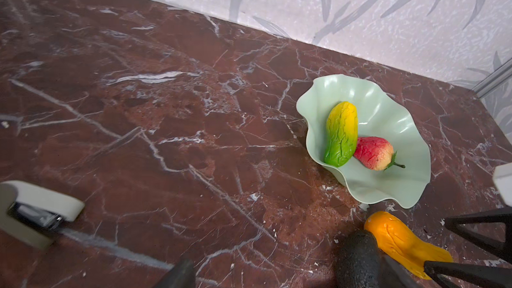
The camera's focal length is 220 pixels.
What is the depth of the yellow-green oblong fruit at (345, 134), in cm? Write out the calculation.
Actual span ≈ 4.7 cm
Endpoints: (327, 133), (357, 135)
Span in the image = sqrt((357 - 327)^2 + (135 - 133)^2) = 30 px
Depth = focal length * actual span / span in the image = 220 * 4.7 / 30 = 34.5 cm
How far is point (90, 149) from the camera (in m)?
0.252
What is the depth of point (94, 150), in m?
0.253
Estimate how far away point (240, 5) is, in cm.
47.5
